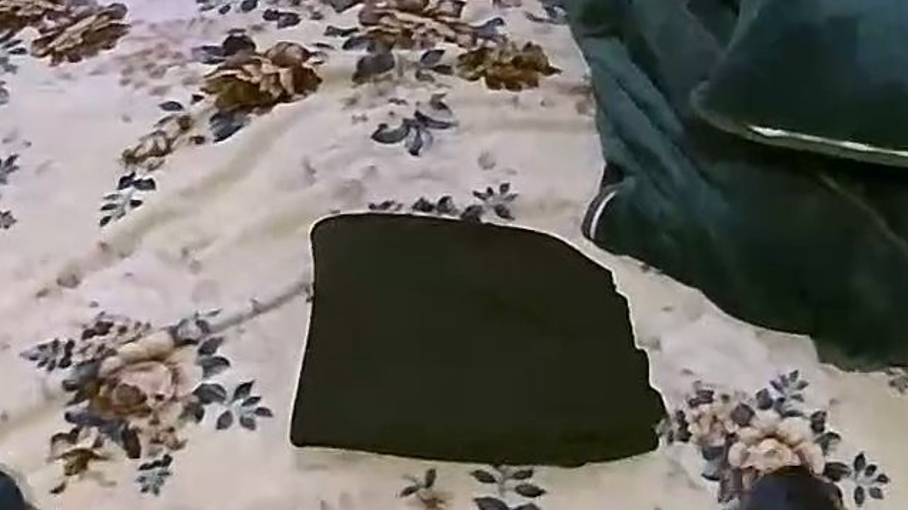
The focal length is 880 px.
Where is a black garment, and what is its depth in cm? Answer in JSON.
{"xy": [458, 342], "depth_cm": 73.8}
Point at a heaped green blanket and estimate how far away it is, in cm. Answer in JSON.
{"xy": [862, 257], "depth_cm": 70.9}
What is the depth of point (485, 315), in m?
0.761
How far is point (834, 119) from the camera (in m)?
0.715
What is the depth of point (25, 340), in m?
0.725
